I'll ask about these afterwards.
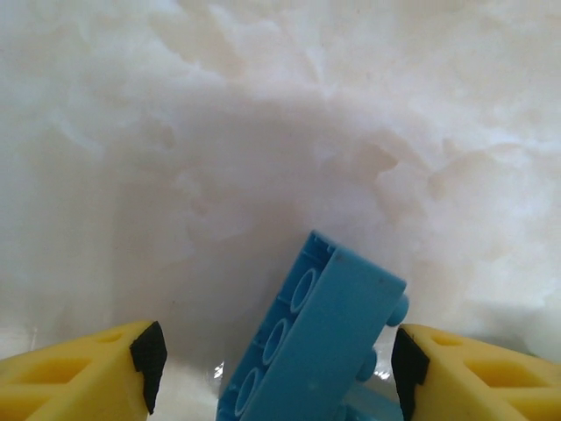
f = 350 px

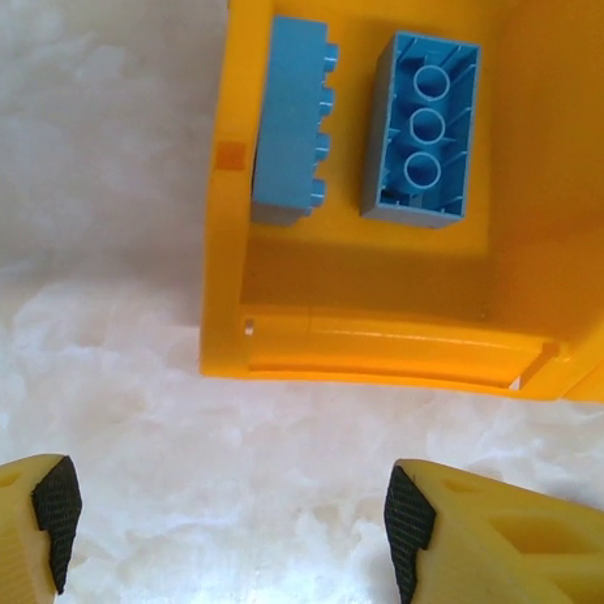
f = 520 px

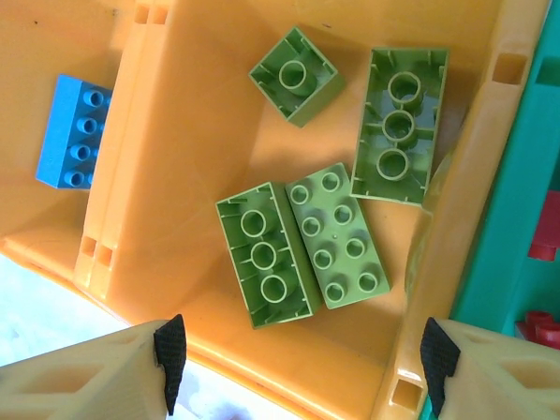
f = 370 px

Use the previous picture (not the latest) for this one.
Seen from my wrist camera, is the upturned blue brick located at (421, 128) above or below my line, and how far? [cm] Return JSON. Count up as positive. {"up_cm": 4.5}
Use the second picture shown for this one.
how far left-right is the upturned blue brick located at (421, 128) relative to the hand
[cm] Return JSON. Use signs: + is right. {"right_cm": 6.9}
